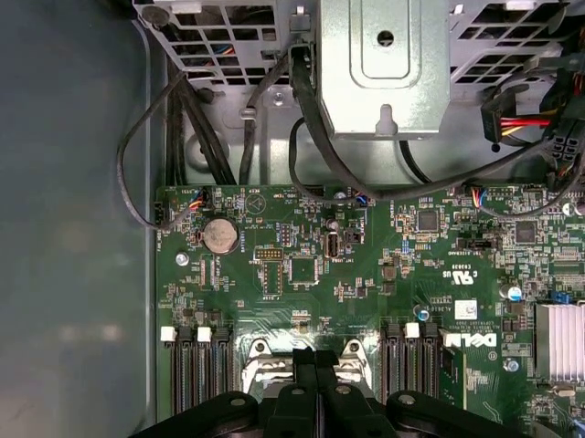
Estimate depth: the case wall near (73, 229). Its depth is about 14.4 centimeters.
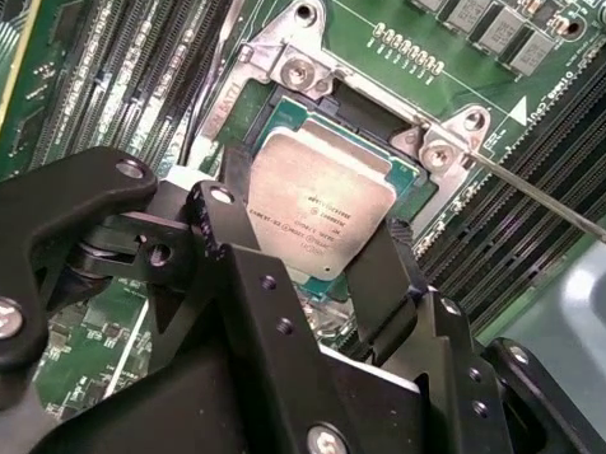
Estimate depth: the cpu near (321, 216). Its depth is about 14.9 centimeters.
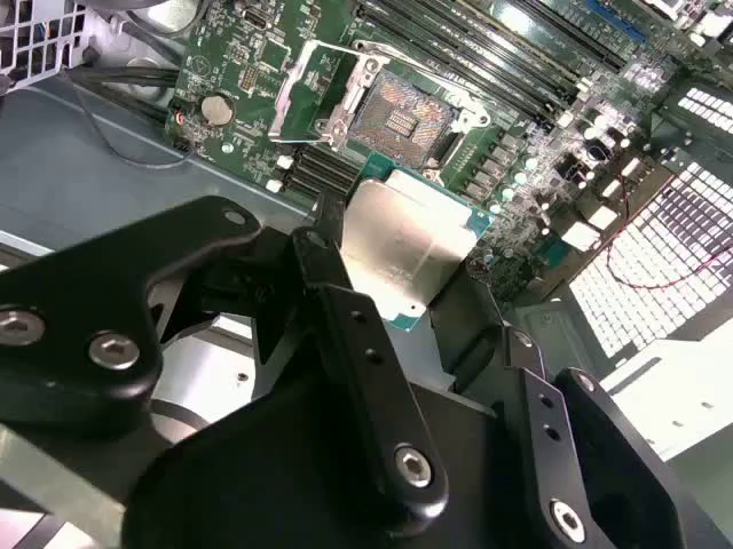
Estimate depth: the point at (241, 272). Its depth is about 10.6 centimeters.
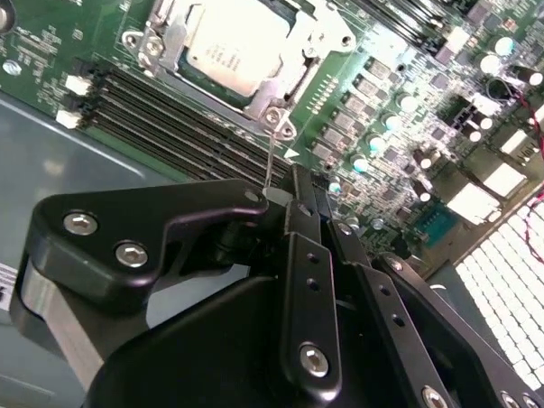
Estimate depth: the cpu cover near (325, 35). Its depth is about 17.3 centimeters.
